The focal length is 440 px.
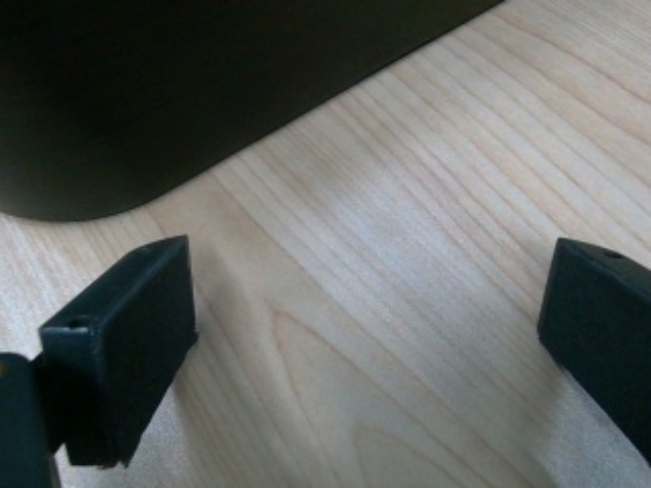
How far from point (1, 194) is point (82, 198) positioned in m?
0.018

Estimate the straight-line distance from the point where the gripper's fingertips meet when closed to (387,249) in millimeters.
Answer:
9

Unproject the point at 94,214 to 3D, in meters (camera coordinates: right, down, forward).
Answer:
(-0.058, -0.007, 0.111)

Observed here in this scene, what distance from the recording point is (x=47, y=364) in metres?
0.059

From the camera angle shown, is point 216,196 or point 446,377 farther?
point 216,196

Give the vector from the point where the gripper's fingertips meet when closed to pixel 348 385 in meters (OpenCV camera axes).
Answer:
(-0.003, 0.024, -0.017)

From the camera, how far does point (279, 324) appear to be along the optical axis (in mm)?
101

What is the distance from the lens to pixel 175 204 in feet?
0.381

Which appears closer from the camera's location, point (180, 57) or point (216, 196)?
point (180, 57)

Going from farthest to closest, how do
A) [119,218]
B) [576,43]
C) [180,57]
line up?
1. [576,43]
2. [119,218]
3. [180,57]

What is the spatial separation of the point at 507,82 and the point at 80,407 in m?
0.139

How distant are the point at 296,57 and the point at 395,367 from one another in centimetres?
7.7

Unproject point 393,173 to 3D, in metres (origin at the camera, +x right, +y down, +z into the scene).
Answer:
(0.019, -0.019, 0.121)

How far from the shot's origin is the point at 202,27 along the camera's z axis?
87 mm

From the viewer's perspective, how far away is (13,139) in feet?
0.277

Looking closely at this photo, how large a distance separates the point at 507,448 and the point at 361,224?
59 mm

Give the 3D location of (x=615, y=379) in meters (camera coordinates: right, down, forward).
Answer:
(0.046, 0.022, 0.071)

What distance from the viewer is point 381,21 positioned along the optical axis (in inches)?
4.72

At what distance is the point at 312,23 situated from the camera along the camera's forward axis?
105 millimetres

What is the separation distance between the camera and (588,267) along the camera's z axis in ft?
0.249

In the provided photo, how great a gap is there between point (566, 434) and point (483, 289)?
1.34 inches

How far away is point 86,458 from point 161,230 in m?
0.061

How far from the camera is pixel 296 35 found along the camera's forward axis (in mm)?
104

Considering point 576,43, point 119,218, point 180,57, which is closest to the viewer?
point 180,57

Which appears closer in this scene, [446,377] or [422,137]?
[446,377]

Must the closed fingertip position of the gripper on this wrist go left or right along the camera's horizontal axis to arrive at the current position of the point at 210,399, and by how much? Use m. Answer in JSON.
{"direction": "left", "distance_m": 0.033}

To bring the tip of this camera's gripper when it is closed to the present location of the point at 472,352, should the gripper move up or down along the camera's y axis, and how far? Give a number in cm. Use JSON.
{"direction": "down", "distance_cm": 1.8}
